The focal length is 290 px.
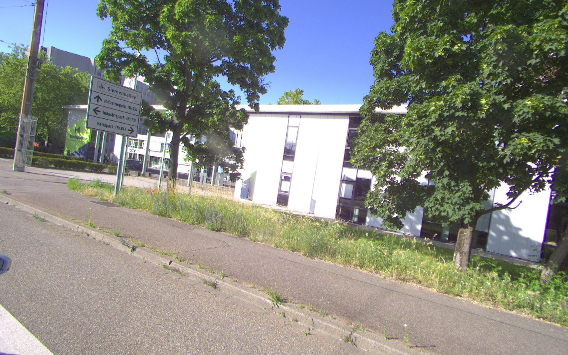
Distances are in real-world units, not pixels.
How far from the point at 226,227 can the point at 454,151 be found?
5649 millimetres

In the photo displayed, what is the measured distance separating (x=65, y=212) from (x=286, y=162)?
721 inches

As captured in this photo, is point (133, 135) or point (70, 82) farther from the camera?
point (70, 82)

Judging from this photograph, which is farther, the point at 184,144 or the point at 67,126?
the point at 67,126

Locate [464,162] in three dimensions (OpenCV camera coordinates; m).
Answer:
(3.67, -0.45, 5.96)

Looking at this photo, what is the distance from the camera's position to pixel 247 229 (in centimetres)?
779

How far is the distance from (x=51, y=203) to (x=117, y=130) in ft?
11.6

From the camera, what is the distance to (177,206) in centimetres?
942

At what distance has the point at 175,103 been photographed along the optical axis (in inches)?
548

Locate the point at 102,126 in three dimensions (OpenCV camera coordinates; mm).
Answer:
(-6683, -2089, 10691)

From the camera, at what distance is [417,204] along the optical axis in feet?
29.1

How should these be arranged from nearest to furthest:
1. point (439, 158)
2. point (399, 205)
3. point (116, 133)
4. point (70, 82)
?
point (439, 158) < point (399, 205) < point (116, 133) < point (70, 82)

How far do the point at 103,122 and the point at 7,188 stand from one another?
433 cm

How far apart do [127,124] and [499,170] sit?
1204cm

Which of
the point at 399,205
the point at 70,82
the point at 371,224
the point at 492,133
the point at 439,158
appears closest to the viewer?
the point at 439,158

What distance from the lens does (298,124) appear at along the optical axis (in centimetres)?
2435

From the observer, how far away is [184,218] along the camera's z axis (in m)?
8.55

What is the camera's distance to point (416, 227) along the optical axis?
19.2m

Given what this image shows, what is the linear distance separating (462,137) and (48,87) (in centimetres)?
5568

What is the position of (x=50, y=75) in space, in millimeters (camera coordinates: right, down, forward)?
(-37867, -17060, 47020)

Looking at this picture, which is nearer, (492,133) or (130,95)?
(492,133)

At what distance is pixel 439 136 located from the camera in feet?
16.4

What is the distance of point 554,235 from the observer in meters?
18.0
